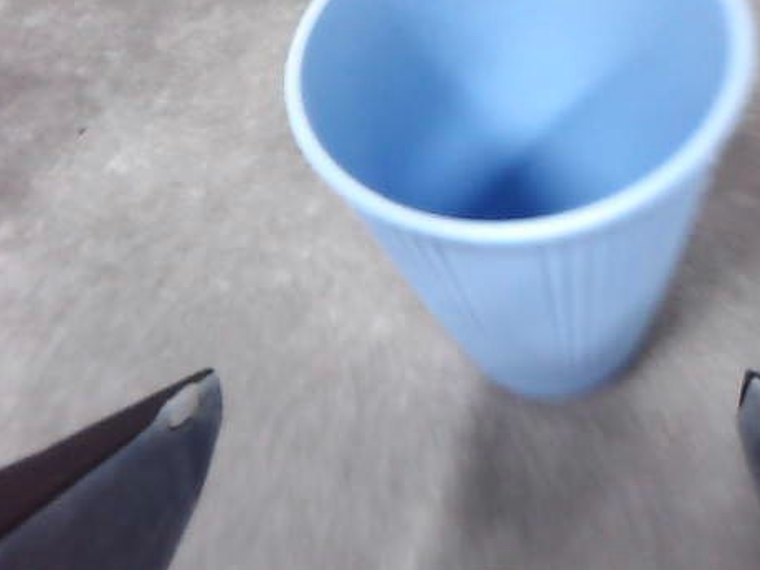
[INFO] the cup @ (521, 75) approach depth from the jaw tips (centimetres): 7
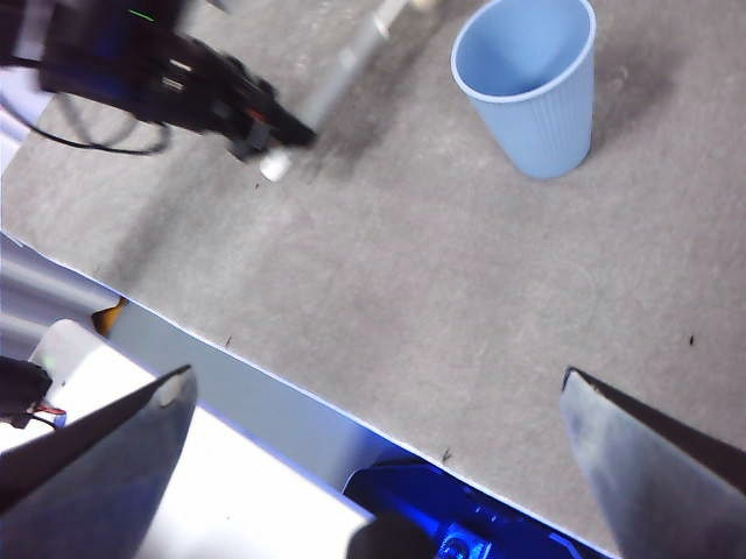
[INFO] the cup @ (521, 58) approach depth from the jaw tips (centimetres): 27
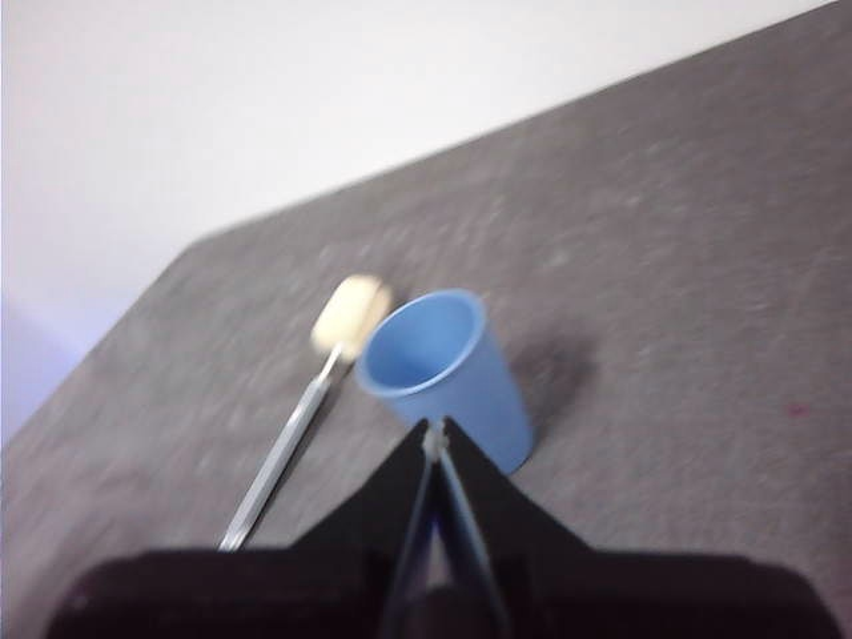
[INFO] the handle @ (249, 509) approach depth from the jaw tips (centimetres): 26
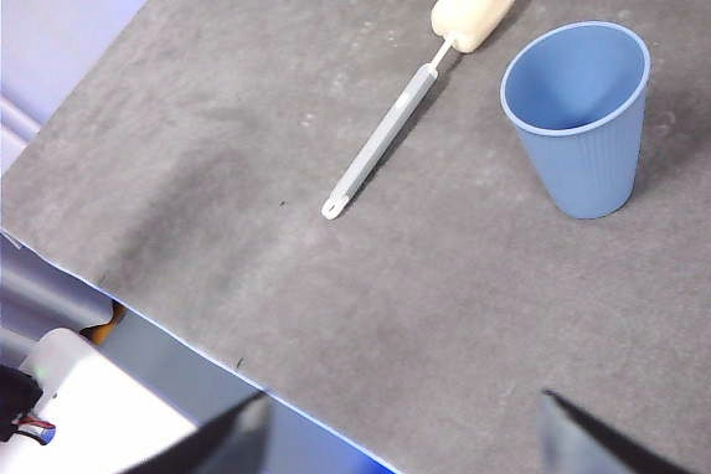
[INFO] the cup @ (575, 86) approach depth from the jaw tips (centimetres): 28
